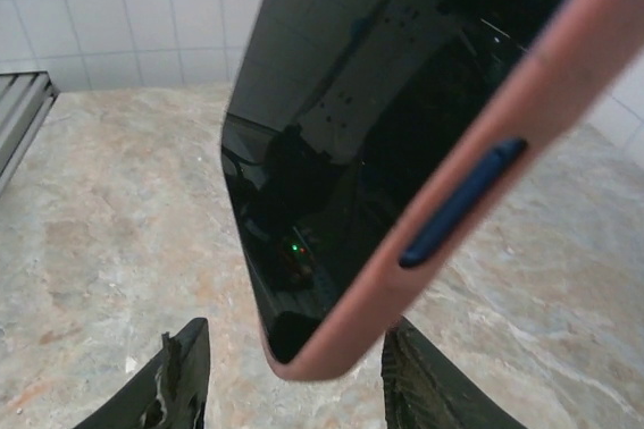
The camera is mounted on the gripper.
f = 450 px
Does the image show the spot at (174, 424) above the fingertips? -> No.
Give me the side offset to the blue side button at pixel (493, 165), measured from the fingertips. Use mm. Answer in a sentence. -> To line the gripper up with the blue side button at pixel (493, 165), it needs to move 19 mm to the right.
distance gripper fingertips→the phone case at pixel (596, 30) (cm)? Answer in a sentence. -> The phone case at pixel (596, 30) is located 7.9 cm from the end effector's fingertips.
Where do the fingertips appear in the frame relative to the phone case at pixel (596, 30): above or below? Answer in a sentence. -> The fingertips appear below the phone case at pixel (596, 30) in the frame.
